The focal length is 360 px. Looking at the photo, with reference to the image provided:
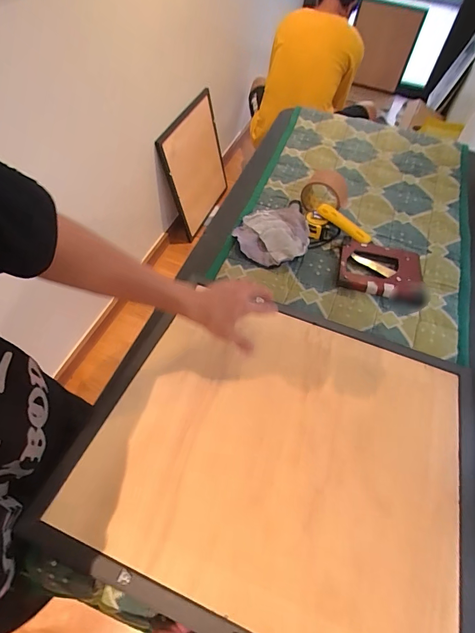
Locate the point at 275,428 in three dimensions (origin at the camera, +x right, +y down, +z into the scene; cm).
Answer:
(5.4, 15.8, 50.3)

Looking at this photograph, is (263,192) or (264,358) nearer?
(264,358)

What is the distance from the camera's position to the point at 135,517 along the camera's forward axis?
16.80 inches

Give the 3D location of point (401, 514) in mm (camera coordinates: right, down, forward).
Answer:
(198, 239, 431)

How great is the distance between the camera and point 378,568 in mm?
398

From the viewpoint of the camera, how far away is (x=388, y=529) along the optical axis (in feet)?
1.379

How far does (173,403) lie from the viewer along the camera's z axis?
52.5 centimetres

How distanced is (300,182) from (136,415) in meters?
0.655

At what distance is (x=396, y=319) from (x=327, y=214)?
26.0 cm

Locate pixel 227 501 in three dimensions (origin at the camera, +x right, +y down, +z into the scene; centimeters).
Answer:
(-1.3, 23.2, 44.6)

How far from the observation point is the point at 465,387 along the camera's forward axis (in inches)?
22.68

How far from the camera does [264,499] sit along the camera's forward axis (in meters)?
0.447

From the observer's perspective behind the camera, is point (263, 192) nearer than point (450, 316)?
No

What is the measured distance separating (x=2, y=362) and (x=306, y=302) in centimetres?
48.8

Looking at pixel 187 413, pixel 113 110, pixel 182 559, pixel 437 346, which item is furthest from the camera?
pixel 113 110

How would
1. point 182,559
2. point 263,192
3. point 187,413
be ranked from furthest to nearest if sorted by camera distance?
1. point 263,192
2. point 187,413
3. point 182,559

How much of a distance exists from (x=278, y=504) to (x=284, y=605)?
98mm

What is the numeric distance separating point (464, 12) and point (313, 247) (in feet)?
7.535

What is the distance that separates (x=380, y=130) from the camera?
0.999m

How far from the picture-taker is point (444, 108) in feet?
7.232

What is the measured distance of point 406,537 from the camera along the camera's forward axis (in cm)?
41.8

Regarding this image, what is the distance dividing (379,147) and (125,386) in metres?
0.940
